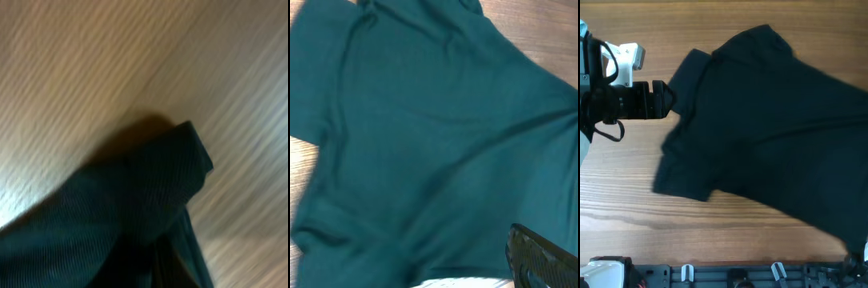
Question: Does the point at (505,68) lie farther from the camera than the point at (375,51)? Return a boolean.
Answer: true

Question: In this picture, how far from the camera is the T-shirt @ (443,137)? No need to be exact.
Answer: 40 cm

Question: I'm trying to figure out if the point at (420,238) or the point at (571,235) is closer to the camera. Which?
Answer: the point at (420,238)

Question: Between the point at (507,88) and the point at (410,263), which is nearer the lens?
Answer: the point at (410,263)

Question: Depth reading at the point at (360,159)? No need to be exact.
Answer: 32 cm

